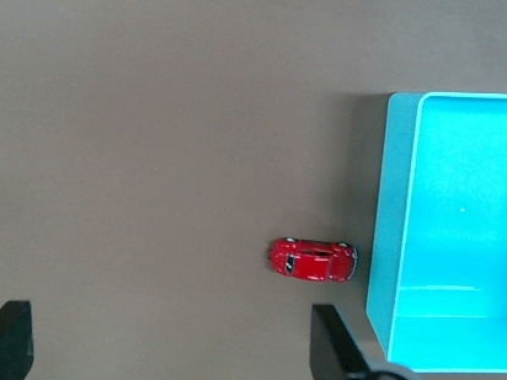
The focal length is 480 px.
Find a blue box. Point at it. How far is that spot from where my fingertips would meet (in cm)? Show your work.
Where the fingertips would meet: at (175, 312), depth ≈ 16.4 cm
Blue box: at (484, 279), depth ≈ 63.0 cm
Ahead = object depth - fingertip depth = 63.0 - 16.4 = 46.6 cm
Right of the fingertips ≈ 38.1 cm
Down from the fingertips ≈ 12.7 cm
Distance = sqrt(ahead^2 + right^2 + down^2) = sqrt(46.6^2 + 38.1^2 + 12.7^2) = 61.5 cm
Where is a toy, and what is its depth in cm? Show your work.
Location: (300, 260)
Edge pixels: (268, 256), (356, 264)
Apparent span = sqrt((356 - 268)^2 + (264 - 256)^2) = 88 px
Actual span ≈ 11.2 cm
Distance = focal length * actual span / apparent span = 480 * 11.2 / 88 = 61.1 cm
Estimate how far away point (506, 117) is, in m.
0.587
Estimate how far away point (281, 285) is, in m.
0.624
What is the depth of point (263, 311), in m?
0.631
